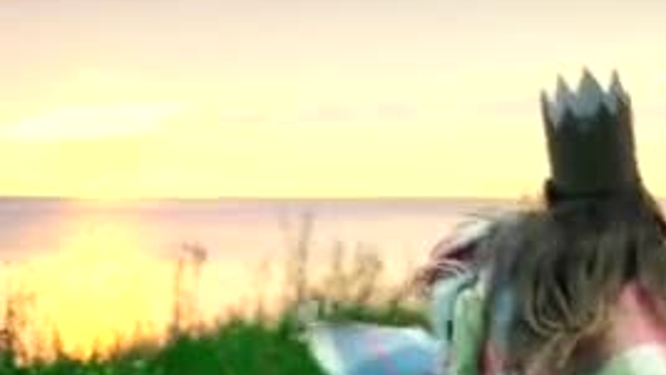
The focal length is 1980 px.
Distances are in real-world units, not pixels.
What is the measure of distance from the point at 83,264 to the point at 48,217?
9.06ft

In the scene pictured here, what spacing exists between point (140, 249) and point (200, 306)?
1281 millimetres

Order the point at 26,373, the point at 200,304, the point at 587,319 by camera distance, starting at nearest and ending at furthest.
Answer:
the point at 587,319 → the point at 26,373 → the point at 200,304

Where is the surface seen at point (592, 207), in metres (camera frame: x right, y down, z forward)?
(0.52, 0.04, 3.96)

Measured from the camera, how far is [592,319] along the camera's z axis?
3794 mm

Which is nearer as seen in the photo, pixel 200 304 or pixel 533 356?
pixel 533 356

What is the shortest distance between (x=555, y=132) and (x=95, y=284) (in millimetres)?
6885

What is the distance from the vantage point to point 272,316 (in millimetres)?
10421

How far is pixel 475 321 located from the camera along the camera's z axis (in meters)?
4.05

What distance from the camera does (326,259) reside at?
10.7m

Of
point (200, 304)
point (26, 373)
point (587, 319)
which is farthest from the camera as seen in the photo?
point (200, 304)

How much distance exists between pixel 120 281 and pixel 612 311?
7434mm

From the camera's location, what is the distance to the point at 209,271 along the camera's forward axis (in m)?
10.5

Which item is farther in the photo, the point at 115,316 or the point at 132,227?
the point at 132,227

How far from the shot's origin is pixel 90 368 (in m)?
9.26

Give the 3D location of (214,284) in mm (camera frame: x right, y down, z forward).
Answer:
(-621, 513, 10553)

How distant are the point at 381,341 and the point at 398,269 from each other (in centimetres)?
629

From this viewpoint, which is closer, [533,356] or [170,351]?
[533,356]

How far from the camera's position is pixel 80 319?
10060 mm

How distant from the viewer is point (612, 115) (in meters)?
3.91

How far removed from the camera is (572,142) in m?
3.92

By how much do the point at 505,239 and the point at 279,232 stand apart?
660 centimetres

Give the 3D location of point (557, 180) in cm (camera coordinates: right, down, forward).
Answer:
(46, -2, 401)
